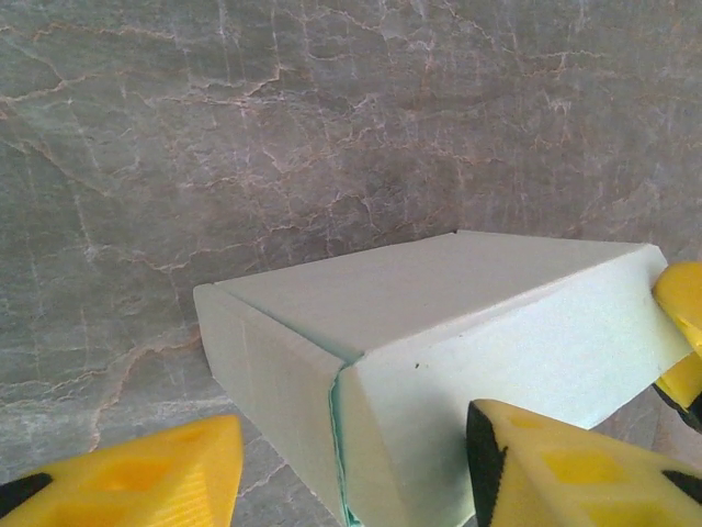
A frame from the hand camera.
Along the viewing direction, how far away is the box at pixel (x=439, y=318)? No need to be exact.
=> About 4 inches
Estimate the distance between the camera and the point at (x=444, y=114). No need to be exact.
=> About 9 inches
Is the point at (x=441, y=68) nearer the camera than the point at (x=59, y=281) is? Answer yes or no.
=> No
